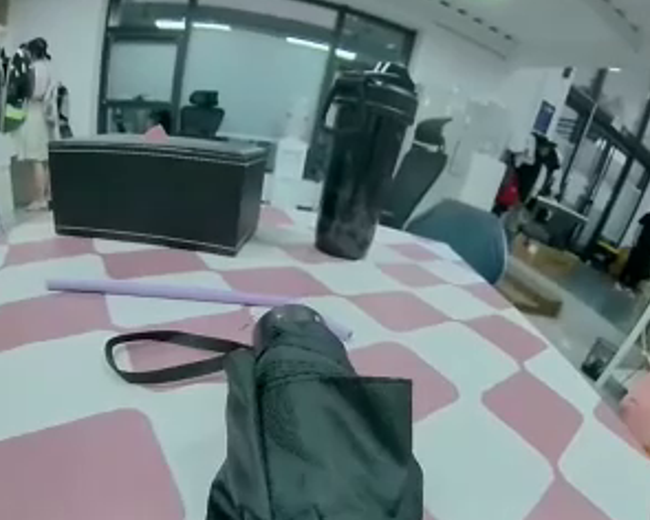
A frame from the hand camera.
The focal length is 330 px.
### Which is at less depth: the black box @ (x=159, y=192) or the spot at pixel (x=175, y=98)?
black box @ (x=159, y=192)

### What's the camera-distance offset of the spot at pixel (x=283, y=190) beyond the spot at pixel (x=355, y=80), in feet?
12.3

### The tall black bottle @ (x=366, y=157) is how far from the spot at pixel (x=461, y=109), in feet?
14.7

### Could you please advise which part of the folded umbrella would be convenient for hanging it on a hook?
Its wrist strap loop.

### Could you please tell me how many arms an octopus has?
An octopus has eight arms.

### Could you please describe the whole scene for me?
A table with a pink and white checkered covering holds a folded black umbrella, a thin light purple stick-like item, a black box and a tall black bottle. Behind it is a bright room with chairs, dark-framed glass panels and clothes hanging at the sides.

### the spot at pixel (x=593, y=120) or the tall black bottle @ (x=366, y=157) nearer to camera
tall black bottle @ (x=366, y=157)

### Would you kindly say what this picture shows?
It shows several items, mostly black, on a pink and white checkered surface in a bright indoor room.

